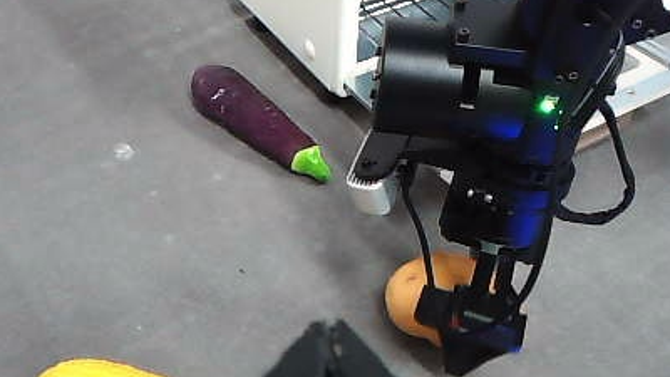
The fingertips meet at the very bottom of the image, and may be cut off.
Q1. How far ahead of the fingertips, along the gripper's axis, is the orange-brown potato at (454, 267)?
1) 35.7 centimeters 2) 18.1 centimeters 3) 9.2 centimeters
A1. 1)

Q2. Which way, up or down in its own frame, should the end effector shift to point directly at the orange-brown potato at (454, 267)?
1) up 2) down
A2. 2)

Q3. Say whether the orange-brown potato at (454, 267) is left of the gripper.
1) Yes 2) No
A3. 2)

